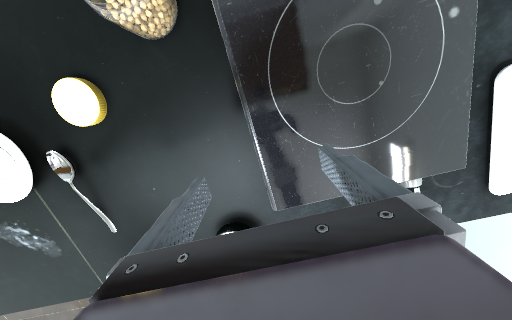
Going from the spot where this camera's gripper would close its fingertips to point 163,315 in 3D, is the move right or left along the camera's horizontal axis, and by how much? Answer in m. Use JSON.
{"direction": "left", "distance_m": 0.030}

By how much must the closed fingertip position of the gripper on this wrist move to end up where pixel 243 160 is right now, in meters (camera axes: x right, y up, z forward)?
(-0.029, 0.012, 0.159)

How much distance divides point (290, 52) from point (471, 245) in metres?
1.770

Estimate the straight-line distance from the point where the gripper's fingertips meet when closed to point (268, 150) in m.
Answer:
0.089

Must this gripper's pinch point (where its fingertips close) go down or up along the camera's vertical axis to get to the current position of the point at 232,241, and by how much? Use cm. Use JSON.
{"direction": "down", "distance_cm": 1.7}

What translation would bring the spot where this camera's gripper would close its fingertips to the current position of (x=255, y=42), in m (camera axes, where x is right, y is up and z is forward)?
(-0.007, 0.152, 0.042)

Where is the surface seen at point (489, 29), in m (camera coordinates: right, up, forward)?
(0.333, 0.186, 0.274)

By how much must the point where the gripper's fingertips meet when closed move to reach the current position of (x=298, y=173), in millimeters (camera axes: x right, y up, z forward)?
(56, -7, 95)

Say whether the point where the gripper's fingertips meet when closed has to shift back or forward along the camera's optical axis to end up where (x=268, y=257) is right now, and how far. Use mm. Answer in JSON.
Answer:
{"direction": "back", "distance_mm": 126}

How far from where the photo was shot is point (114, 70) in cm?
30.0

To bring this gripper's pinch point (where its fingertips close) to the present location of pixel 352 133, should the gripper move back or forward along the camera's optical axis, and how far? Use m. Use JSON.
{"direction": "forward", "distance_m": 0.075}

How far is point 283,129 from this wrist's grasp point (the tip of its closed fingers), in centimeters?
9.7

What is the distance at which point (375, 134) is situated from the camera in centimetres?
26.0

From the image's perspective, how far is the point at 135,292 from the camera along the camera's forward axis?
0.199 feet

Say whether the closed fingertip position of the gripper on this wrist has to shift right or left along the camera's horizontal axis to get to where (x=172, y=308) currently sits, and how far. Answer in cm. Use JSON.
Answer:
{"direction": "left", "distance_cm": 2.8}

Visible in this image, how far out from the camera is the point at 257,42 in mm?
227

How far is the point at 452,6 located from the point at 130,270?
0.367m

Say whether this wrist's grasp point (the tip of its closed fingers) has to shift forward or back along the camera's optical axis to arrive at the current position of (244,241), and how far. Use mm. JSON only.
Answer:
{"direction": "back", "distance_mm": 116}

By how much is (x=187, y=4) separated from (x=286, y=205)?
12.79 inches

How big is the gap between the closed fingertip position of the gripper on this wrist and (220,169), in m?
0.180
